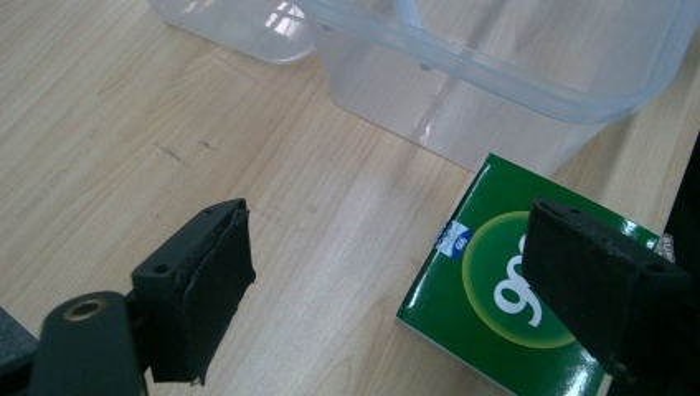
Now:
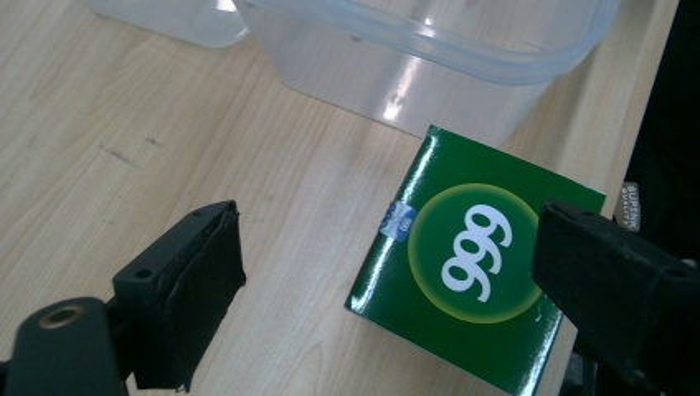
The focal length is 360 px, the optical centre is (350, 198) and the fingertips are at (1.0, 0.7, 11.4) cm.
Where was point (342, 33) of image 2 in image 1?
[400, 55]
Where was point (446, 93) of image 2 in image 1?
[498, 124]
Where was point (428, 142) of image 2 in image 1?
[485, 167]
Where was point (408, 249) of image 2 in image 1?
[462, 268]
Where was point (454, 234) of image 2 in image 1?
[508, 258]
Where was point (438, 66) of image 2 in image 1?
[493, 96]
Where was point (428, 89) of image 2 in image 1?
[479, 119]
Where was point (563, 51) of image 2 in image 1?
[625, 96]
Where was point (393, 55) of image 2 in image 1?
[447, 81]
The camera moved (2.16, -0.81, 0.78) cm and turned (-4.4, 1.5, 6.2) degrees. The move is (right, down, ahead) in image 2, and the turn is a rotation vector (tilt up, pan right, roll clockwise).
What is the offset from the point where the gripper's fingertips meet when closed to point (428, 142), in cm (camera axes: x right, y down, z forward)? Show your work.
Match in image 1: (485, 167)
Lens distortion: small
Corrected for the turn = (485, 167) rotated by (4.4, -1.5, -6.2) degrees = (470, 125)
Shift in x = 470 − 428 = 42 px
Pixels from centre = 470 − 350 = 120 px
Depth = (focal length × move right − pixels from centre × move ahead) / shift = (360 × 2.16 − 120 × 0.78) / 42 = (777.6 − 93.6) / 42 = 684 / 42 = 16.3 cm
Right of the camera = (x − centre x) × depth / focal length = (428 − 350) × 16.3 / 360 = 3.5 cm
Down from the camera = (y − centre y) × depth / focal length = (142 − 198) × 16.3 / 360 = -2.5 cm
Offset = (right, down, depth) − fingertips = (3.5, -2.5, 16.3) − (1.0, 0.7, 11.4) = (2.5, -3.2, 4.9) cm
Between the fingers? no
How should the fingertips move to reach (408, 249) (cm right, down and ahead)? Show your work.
Match in image 1: (462, 268)
Lens distortion: small
Corrected for the turn = (462, 268) rotated by (4.4, -1.5, -6.2) degrees = (456, 228)
Shift in x = 456 − 408 = 48 px
Pixels from centre = 456 − 350 = 106 px
Depth = (focal length × move right − pixels from centre × move ahead) / shift = (360 × 2.16 − 106 × 0.78) / 48 = (777.6 − 82.68) / 48 = 694.92 / 48 = 14.5 cm
Right of the camera = (x − centre x) × depth / focal length = (408 − 350) × 14.5 / 360 = 2.3 cm
Down from the camera = (y − centre y) × depth / focal length = (249 − 198) × 14.5 / 360 = 2.1 cm
Offset = (right, down, depth) − fingertips = (2.3, 2.1, 14.5) − (1.0, 0.7, 11.4) = (1.3, 1.4, 3.1) cm
Between the fingers? no
